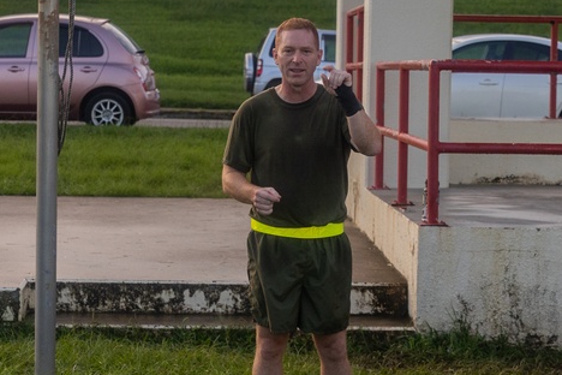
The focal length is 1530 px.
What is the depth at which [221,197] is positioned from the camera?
1324cm

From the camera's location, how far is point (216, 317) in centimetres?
850

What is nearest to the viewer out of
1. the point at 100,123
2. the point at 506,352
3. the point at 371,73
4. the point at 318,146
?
the point at 318,146

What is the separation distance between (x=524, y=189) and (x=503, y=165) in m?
0.63

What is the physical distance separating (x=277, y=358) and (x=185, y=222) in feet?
17.9

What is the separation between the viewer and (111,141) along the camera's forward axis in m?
16.3

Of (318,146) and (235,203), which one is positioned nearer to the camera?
(318,146)

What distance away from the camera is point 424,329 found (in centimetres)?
809

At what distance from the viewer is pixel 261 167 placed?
5.96 metres

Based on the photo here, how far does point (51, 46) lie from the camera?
21.7 ft

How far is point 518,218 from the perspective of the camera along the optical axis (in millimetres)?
9024

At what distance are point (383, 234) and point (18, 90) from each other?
1013 cm

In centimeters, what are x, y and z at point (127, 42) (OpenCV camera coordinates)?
(-187, -177, 1894)

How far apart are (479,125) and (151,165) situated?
341cm

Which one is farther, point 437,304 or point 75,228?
point 75,228

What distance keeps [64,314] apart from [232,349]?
3.71ft

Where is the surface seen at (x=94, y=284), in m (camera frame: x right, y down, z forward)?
(-1.04, 0.54, 8.53)

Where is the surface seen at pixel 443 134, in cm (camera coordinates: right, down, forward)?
(117, -38, 1102)

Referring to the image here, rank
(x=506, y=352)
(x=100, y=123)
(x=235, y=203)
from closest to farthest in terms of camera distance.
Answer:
1. (x=506, y=352)
2. (x=235, y=203)
3. (x=100, y=123)

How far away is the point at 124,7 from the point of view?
111 feet

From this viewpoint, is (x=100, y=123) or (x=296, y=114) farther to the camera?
(x=100, y=123)

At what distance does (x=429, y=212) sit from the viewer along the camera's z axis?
816cm

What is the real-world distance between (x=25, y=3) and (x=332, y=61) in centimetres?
1154
